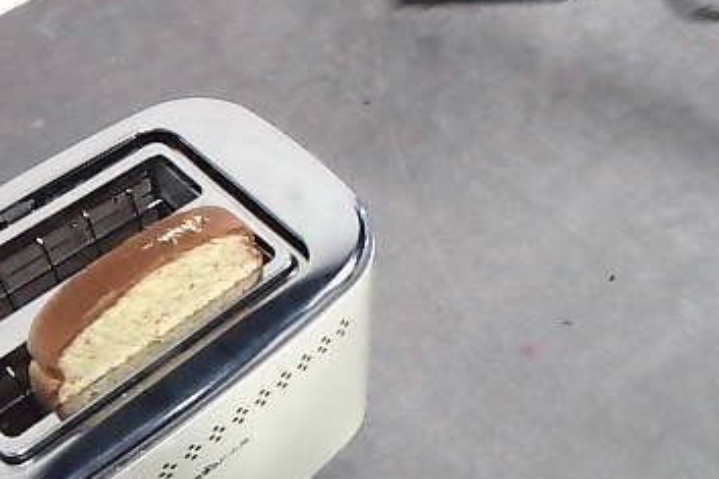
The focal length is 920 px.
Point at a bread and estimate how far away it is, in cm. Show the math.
Location: (182, 270)
Edge pixels: (31, 377), (242, 225)
Apparent size = sqrt((242 - 31)^2 + (377 - 225)^2) = 260 px
True size: about 10.3 cm
Depth = focal length * true size / apparent size = 920 * 10.3 / 260 = 36.4 cm
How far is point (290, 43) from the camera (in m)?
0.778
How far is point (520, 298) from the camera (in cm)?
64.4
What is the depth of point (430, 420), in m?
0.588
